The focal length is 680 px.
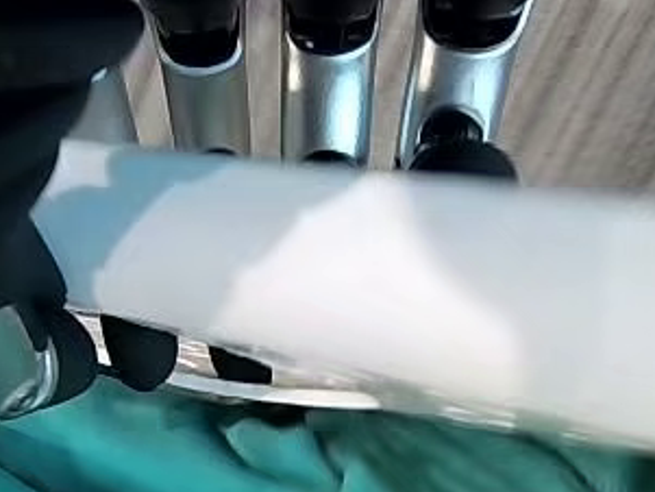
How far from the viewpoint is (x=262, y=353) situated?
0.09m

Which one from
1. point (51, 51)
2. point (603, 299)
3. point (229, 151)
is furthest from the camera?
point (229, 151)

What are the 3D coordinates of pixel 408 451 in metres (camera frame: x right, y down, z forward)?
(0.018, 0.046, 0.153)

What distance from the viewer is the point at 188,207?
88mm

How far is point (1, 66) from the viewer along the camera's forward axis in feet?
0.17

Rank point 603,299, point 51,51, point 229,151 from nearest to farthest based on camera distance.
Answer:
1. point 51,51
2. point 603,299
3. point 229,151

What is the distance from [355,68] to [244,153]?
3.2cm

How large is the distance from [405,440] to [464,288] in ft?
0.29

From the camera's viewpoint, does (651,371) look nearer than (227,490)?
Yes

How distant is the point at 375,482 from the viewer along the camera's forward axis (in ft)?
0.48

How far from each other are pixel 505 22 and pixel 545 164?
681 millimetres

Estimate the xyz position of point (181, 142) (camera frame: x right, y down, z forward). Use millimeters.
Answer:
(-28, -20, 134)

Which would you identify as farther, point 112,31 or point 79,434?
point 79,434

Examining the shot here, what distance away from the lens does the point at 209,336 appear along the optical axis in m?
0.09

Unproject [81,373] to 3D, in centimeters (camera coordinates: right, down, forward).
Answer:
(-3.6, 1.8, 9.6)

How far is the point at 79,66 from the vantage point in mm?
58

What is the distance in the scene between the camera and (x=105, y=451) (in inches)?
5.41

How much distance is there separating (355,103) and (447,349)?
58 mm

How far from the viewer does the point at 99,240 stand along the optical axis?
90 millimetres

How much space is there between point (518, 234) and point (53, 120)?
0.05m

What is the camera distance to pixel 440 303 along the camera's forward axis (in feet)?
0.25
